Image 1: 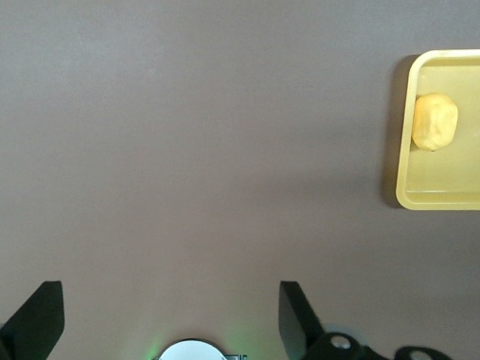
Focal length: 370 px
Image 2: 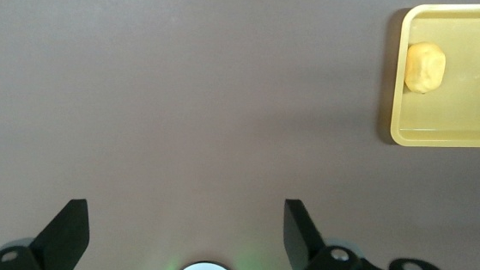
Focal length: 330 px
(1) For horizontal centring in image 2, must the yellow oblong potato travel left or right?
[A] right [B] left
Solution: [B]
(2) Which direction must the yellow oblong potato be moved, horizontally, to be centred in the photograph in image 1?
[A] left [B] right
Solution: [A]
